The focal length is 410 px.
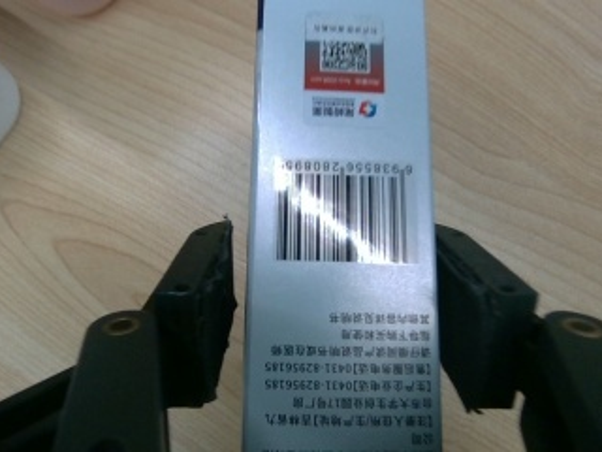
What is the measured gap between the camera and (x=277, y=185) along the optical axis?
80 millimetres

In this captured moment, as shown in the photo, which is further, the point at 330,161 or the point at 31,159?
the point at 31,159

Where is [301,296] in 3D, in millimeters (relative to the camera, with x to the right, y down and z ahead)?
(0, 13, 75)

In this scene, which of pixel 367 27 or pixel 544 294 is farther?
pixel 544 294

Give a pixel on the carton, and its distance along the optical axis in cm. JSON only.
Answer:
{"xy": [343, 121], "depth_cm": 8.3}

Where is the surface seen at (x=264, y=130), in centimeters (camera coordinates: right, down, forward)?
(-0.7, -1.9, 8.2)

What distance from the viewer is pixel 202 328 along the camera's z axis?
7.3cm

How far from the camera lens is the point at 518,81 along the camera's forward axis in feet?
0.589

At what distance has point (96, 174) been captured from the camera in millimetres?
165

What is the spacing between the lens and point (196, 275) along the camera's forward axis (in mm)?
77

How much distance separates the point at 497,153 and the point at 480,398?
127 millimetres

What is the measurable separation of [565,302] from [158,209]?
166mm

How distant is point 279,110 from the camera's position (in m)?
0.083

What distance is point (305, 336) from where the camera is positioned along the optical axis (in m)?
0.073

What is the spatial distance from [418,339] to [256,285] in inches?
1.21

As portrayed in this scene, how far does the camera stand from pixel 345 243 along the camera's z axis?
77 mm

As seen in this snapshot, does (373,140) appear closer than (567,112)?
Yes

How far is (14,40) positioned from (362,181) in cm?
18.1
